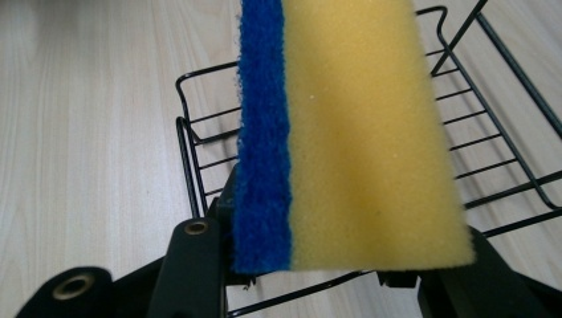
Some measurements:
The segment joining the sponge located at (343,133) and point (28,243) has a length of 26 centimeters.
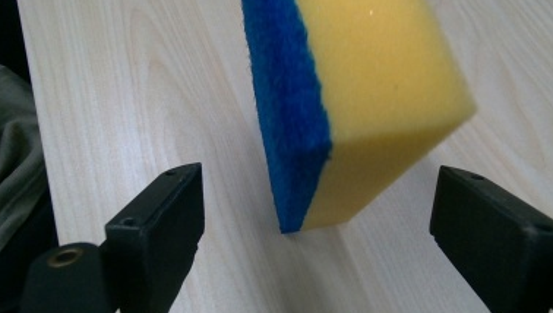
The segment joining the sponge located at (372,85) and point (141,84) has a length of 16 centimeters.
